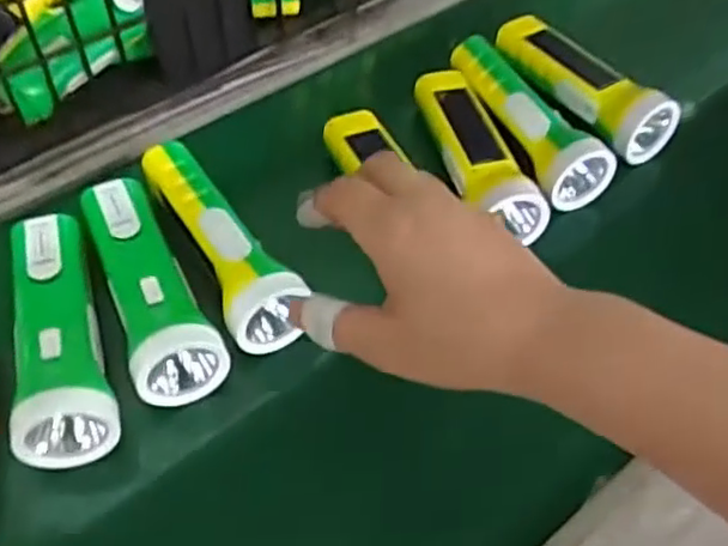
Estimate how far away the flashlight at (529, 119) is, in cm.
57.1
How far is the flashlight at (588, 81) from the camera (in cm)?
60.1
